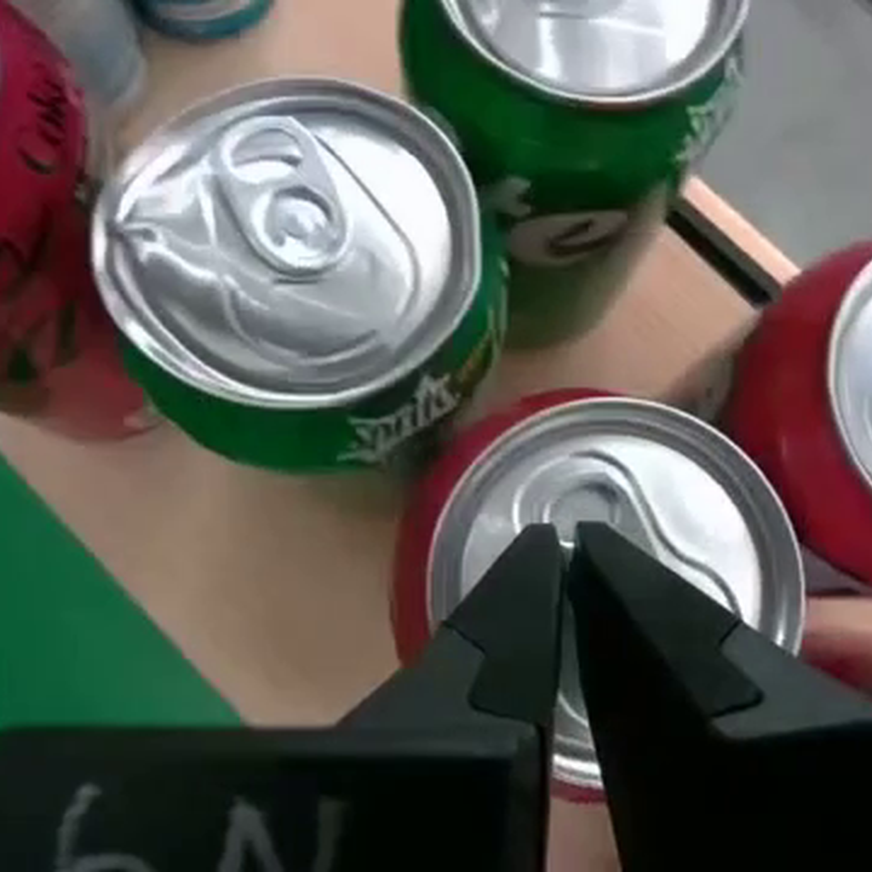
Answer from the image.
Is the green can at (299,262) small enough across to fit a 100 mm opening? Yes
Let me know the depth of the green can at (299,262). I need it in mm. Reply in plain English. Somewhere near 112 mm.
